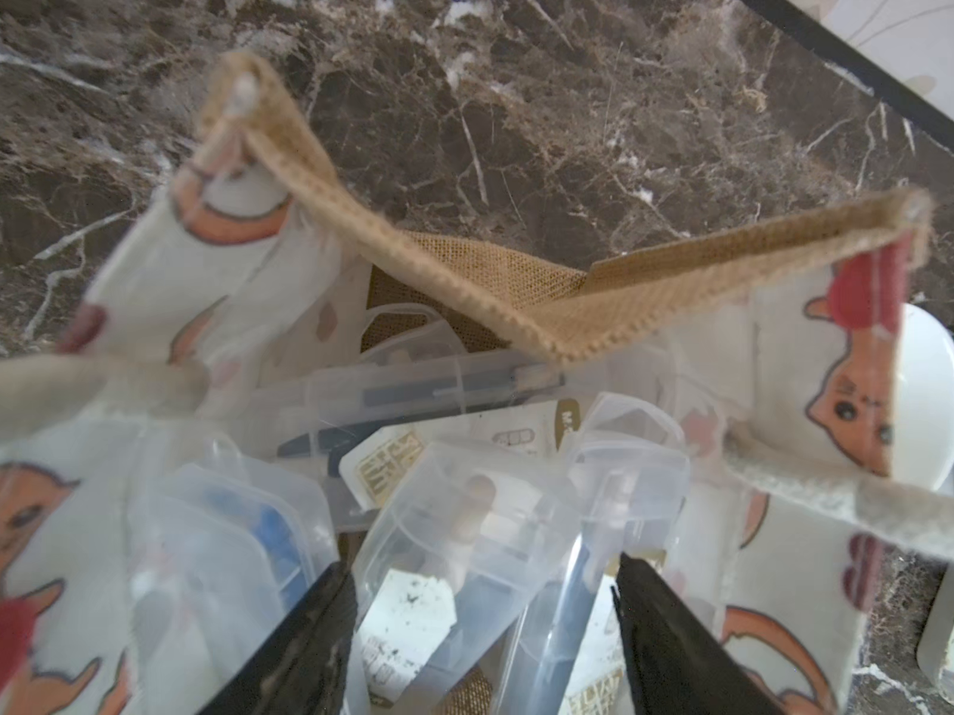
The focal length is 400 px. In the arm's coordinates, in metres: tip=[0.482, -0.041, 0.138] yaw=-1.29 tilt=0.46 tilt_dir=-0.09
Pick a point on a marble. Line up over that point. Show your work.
Marble: pixel (579, 132)
Where the gripper would land: (480, 566)
Error right in the image: about 0.070 m
Error up in the image: about 0.157 m
Image right, in the arm's axes = (cos(yaw), sin(yaw)) = (cos(-1.29), sin(-1.29)) = (0.277, -0.961)
Image up, in the arm's axes = (-sin(yaw), cos(yaw)) = (0.961, 0.277)
Move = error right * image right + error up * image up = 0.070 * (0.277, -0.961) + 0.157 * (0.961, 0.277) = (0.170, -0.024) m
Target = tip + move = (0.482, -0.041) + (0.170, -0.024) = (0.652, -0.065) m
Length of the move = sqrt(0.170^2 + (-0.024)^2) = 0.172 m
Lined up before the move (within 0.02 m)? 0.172 >= 0.02, so no
